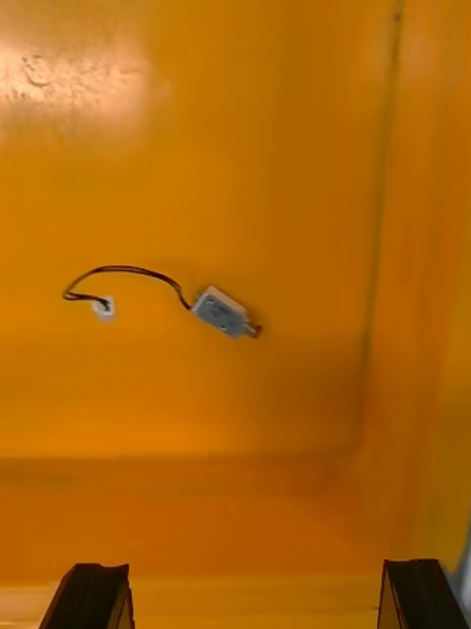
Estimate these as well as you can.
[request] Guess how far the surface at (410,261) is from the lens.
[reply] 7 in
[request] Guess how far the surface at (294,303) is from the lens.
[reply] 9 in
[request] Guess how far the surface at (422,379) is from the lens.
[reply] 7 in
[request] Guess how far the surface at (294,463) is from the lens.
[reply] 10 in
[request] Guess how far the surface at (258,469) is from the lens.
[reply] 10 in
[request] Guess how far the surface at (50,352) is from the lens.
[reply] 9 in
